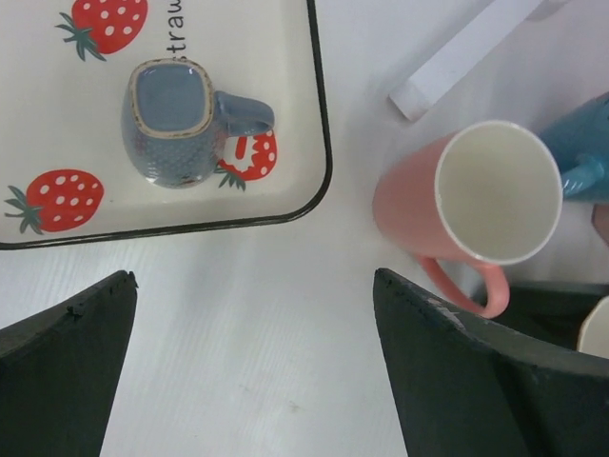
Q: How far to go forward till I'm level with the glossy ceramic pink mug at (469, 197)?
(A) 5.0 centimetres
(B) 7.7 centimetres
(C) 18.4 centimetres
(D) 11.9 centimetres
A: D
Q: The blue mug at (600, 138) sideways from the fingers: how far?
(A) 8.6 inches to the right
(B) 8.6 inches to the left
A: A
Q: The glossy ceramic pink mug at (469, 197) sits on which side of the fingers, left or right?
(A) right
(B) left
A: A
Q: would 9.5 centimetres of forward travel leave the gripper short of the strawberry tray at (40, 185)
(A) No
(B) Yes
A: B
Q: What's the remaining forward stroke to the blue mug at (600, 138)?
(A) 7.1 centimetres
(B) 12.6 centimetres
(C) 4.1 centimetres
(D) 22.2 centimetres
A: B
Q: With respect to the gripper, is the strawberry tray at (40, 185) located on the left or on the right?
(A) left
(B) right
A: A
